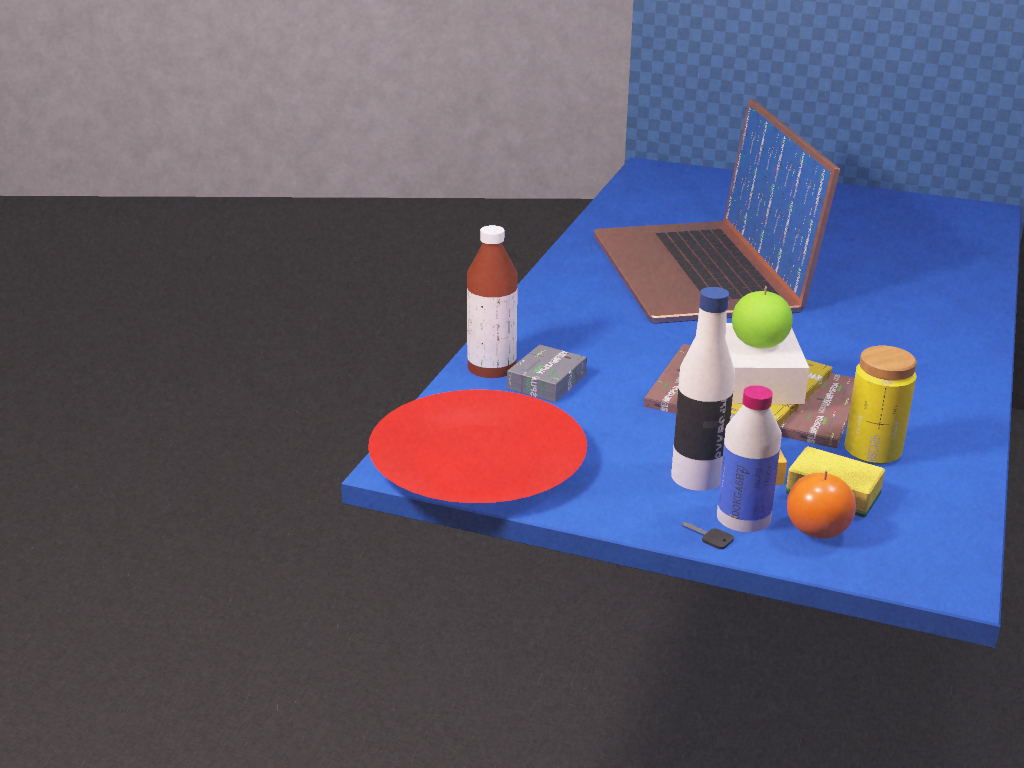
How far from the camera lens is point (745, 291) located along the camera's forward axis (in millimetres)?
1902

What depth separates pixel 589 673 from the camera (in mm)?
2302

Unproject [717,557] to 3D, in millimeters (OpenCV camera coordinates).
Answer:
(214, 181, 1345)

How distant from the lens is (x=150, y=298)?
12.036 feet

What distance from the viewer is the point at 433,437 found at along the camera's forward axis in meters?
1.544

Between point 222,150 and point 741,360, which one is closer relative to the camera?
point 741,360

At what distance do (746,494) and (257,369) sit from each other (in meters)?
2.139

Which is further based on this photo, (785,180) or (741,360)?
(785,180)

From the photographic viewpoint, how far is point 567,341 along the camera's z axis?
1.781 m

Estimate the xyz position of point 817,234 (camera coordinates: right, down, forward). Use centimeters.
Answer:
(42.9, -21.0, 181.6)

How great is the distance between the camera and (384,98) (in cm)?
423.5

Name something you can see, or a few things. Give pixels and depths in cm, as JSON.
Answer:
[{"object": "box", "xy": [546, 373], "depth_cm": 164.0}, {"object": "jar", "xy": [880, 404], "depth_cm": 146.6}]

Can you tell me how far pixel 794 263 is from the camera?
1.885 m

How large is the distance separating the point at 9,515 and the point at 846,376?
72.43 inches

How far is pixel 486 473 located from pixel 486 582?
3.589 feet

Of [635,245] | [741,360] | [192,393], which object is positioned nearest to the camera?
[741,360]

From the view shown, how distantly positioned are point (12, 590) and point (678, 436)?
1594 mm

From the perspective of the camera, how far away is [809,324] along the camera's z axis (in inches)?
72.30
